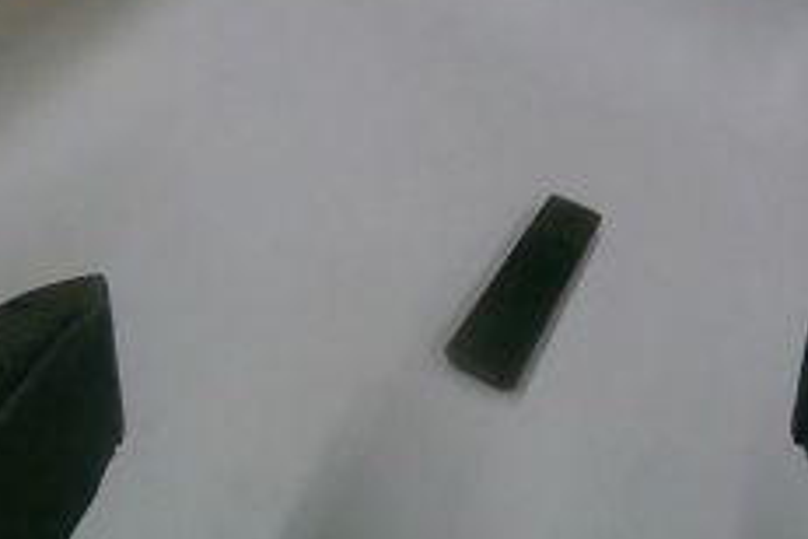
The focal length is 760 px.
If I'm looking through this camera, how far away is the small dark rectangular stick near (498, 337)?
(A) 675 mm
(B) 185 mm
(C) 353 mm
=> (B)
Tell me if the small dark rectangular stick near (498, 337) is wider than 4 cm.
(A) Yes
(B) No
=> (B)
